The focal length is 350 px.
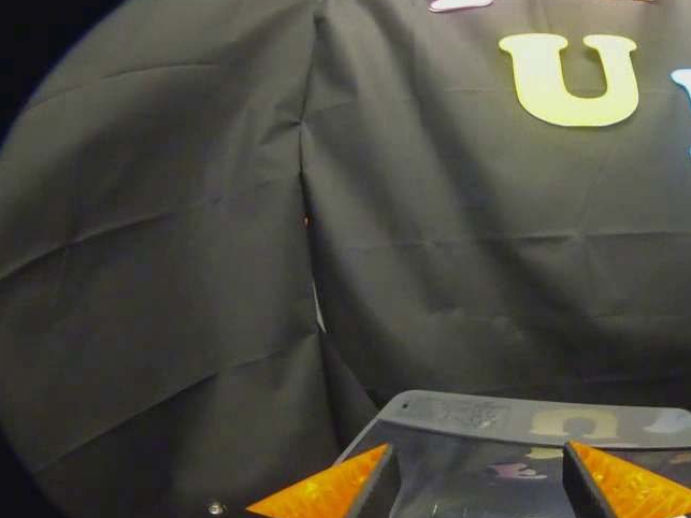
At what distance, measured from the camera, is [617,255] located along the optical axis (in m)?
0.56

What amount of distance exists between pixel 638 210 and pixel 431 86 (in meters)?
0.54

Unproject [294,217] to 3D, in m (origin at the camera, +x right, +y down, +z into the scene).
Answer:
(-0.110, -0.098, 0.734)

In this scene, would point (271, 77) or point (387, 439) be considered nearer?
point (387, 439)

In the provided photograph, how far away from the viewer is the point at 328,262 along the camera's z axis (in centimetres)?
75.5

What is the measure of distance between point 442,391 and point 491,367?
13.5cm

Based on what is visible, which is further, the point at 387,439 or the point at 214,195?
the point at 214,195

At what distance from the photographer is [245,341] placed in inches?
26.45

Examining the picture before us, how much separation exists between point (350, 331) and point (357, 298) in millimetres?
95

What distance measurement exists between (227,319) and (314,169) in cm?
38.2

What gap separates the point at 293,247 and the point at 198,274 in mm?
210

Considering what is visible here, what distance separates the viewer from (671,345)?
0.49 m

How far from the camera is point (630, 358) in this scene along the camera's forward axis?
0.55 metres

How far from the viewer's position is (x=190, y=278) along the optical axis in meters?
0.62

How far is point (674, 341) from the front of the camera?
0.48 m

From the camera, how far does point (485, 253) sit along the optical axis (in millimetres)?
691

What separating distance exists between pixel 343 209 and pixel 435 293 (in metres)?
0.29

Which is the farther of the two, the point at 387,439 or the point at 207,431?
the point at 207,431

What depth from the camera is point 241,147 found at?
682 millimetres

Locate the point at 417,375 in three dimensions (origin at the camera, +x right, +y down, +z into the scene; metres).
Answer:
(0.152, 0.302, 0.748)

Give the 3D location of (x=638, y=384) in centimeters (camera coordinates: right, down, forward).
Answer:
(63.8, 32.2, 53.6)
